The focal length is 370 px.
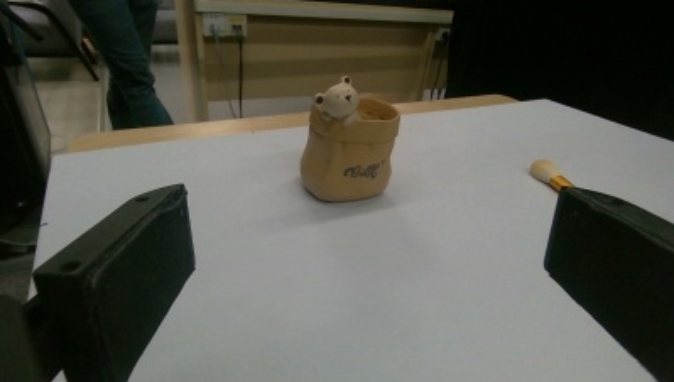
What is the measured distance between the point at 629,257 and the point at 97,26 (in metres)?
1.621

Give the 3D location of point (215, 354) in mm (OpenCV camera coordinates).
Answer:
(-65, 86, 192)

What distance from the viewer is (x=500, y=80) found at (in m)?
1.355

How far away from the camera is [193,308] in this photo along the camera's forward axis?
0.215 metres

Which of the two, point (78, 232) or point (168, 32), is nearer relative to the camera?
point (78, 232)

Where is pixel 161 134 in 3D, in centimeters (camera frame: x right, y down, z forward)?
(-22.4, -7.2, 46.2)

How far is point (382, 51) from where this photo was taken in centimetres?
185.7

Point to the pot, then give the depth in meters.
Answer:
[350,149], 0.302 meters

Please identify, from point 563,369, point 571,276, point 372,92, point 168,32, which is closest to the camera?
point 571,276

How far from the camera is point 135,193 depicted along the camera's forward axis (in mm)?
313

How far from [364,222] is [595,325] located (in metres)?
0.171

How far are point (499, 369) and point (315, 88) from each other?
1716mm

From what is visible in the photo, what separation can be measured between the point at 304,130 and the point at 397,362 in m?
0.326

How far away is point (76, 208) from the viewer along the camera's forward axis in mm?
286

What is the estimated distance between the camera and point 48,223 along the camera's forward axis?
0.270 m

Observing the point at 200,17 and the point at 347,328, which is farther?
the point at 200,17

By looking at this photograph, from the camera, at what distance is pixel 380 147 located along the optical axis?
311mm

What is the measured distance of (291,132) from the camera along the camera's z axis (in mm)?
459
